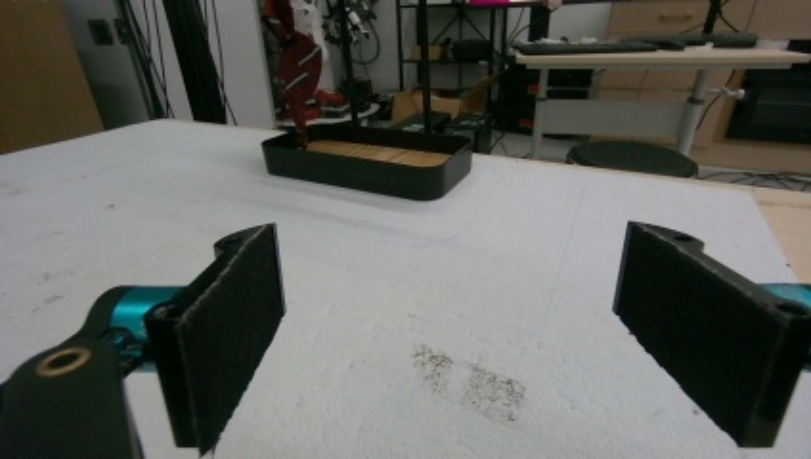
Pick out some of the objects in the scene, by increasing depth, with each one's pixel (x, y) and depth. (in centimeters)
white desk: [479, 320], 21.5 cm
black tray: [282, 155], 40.2 cm
black round stool: [618, 155], 110.2 cm
cardboard box: [44, 92], 131.1 cm
black keyboard: [528, 48], 140.5 cm
black keyboard: [716, 39], 142.6 cm
white desk: [607, 119], 172.6 cm
cardboard box: [475, 98], 267.7 cm

